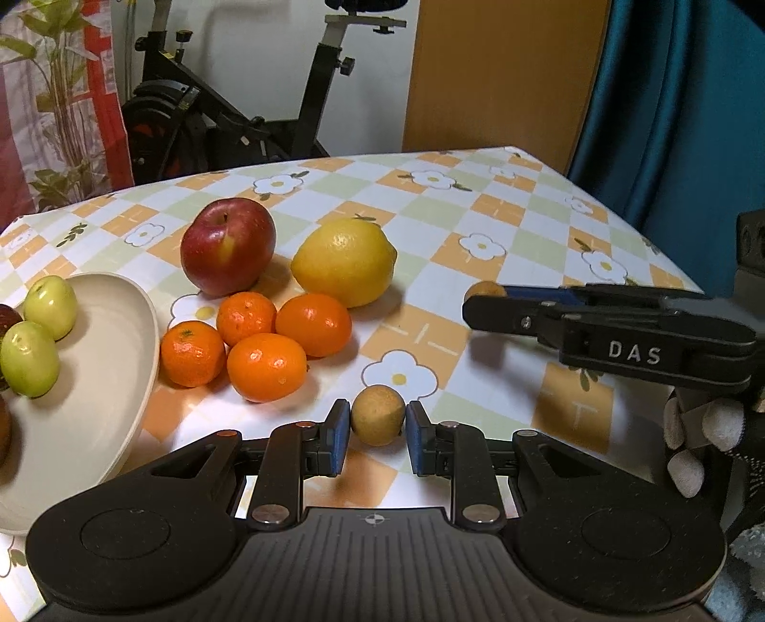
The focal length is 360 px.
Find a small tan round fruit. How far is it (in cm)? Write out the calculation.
Position in the image: (377, 415)
Edges: (373, 446), (382, 384)
Apparent size = sqrt((382 - 373)**2 + (446 - 384)**2) = 63 px
Physical size ~ 2.8 cm
Depth = focal length * physical size / apparent size = 360 * 2.8 / 63 = 16.0 cm
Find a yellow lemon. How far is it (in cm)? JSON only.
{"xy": [344, 261], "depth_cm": 20.4}
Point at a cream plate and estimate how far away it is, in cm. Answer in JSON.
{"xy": [101, 382], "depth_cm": 17.2}
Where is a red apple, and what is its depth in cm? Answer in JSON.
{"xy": [228, 246], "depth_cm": 20.2}
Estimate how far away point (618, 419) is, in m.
0.188
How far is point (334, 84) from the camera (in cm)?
101.7
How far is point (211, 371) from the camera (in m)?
0.176
